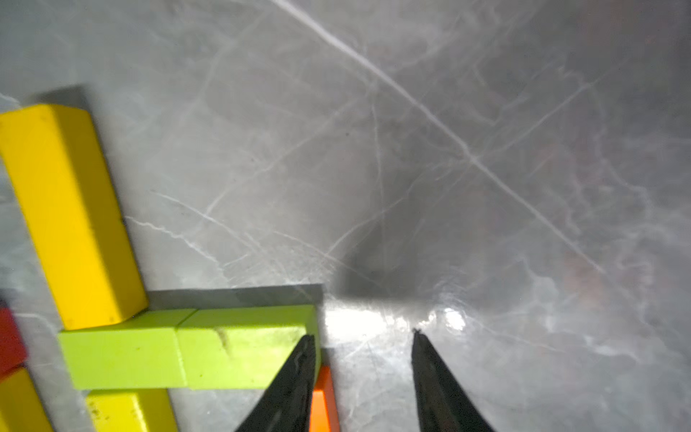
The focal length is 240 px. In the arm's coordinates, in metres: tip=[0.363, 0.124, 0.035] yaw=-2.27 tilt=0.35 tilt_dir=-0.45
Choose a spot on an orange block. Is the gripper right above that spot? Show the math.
Orange block: pixel (325, 414)
Spot straight below the gripper: (358, 318)
Gap right in the image: about -0.014 m
Gap up in the image: about -0.038 m
Image right, in the arm's axes = (cos(yaw), sin(yaw)) = (cos(-2.27), sin(-2.27)) = (-0.644, -0.765)
Image up, in the arm's axes = (-sin(yaw), cos(yaw)) = (0.765, -0.644)
Move = gap right * image right + gap up * image up = -0.014 * (-0.644, -0.765) + (-0.038) * (0.765, -0.644) = (-0.020, 0.035) m
Goal = tip + move = (0.363, 0.124) + (-0.020, 0.035) = (0.343, 0.159) m
Distance to move = sqrt((-0.020)^2 + 0.035^2) = 0.040 m
Lined up (within 0.02 m)? 0.040 >= 0.02, so no
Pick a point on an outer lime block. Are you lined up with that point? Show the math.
Outer lime block: pixel (236, 344)
Spot straight below the gripper: (358, 318)
Gap right in the image: about -0.053 m
Gap up in the image: about -0.007 m
Image right, in the arm's axes = (cos(yaw), sin(yaw)) = (cos(-2.27), sin(-2.27)) = (-0.644, -0.765)
Image up, in the arm's axes = (-sin(yaw), cos(yaw)) = (0.765, -0.644)
Move = gap right * image right + gap up * image up = -0.053 * (-0.644, -0.765) + (-0.007) * (0.765, -0.644) = (0.029, 0.045) m
Goal = tip + move = (0.363, 0.124) + (0.029, 0.045) = (0.392, 0.169) m
Distance to move = sqrt(0.029^2 + 0.045^2) = 0.054 m
Lined up (within 0.02 m)? 0.054 >= 0.02, so no
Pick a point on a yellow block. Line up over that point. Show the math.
Yellow block: pixel (123, 410)
Spot straight below the gripper: (358, 318)
Gap right in the image: about -0.115 m
Gap up in the image: about -0.044 m
Image right, in the arm's axes = (cos(yaw), sin(yaw)) = (cos(-2.27), sin(-2.27)) = (-0.644, -0.765)
Image up, in the arm's axes = (-sin(yaw), cos(yaw)) = (0.765, -0.644)
Move = gap right * image right + gap up * image up = -0.115 * (-0.644, -0.765) + (-0.044) * (0.765, -0.644) = (0.040, 0.116) m
Goal = tip + move = (0.363, 0.124) + (0.040, 0.116) = (0.403, 0.240) m
Distance to move = sqrt(0.040^2 + 0.116^2) = 0.123 m
Lined up already (within 0.02 m)? 0.123 >= 0.02, so no
